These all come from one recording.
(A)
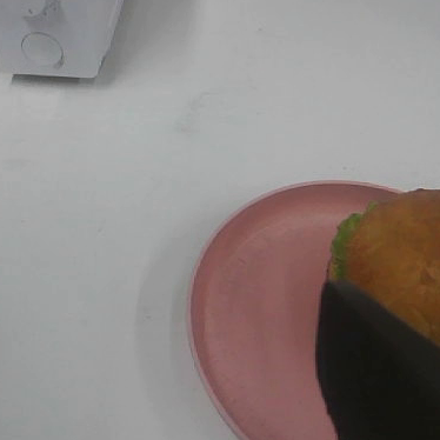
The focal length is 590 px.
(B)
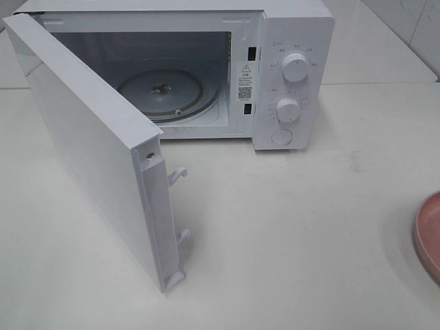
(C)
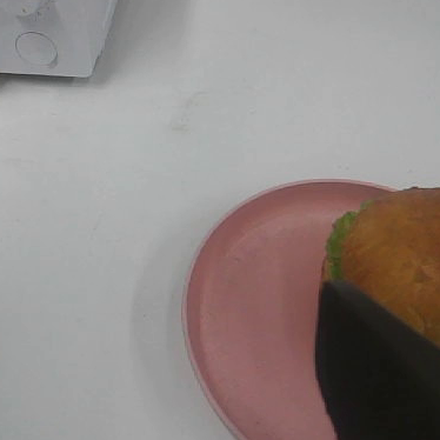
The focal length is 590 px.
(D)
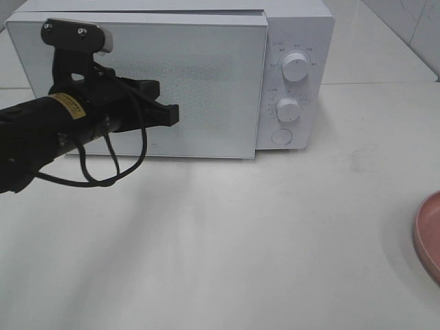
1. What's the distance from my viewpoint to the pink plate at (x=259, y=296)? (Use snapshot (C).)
38.1 cm
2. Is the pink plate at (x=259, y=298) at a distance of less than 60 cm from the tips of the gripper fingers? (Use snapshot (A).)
yes
